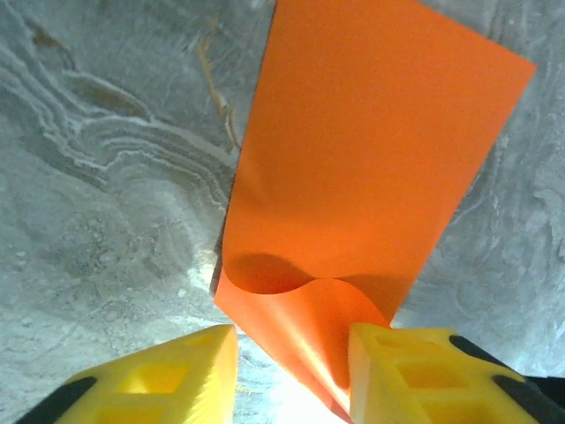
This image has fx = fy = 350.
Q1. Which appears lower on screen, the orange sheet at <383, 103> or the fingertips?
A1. the fingertips

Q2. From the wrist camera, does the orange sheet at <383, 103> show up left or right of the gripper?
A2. right

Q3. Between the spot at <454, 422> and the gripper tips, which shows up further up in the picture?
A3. the gripper tips

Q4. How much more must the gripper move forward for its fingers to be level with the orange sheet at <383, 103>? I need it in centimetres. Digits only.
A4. 4.1

